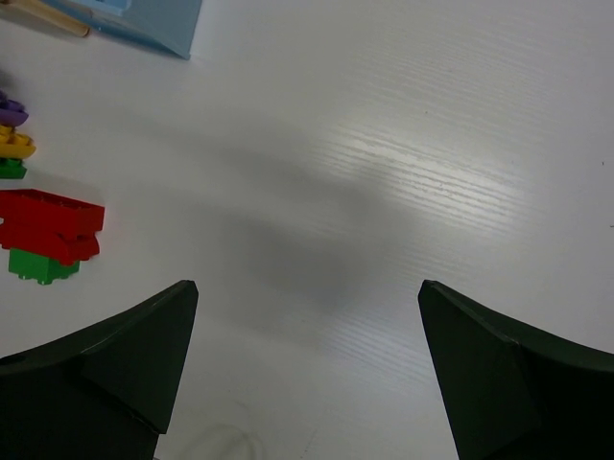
A puck slides from the green lego at (31,265) horizontally toward the left border of the image. Will it go over the image's central vertical line? Answer: no
If the left side of the image is trimmed away right up to the gripper, is the green lego at (31,265) removed? Answer: yes
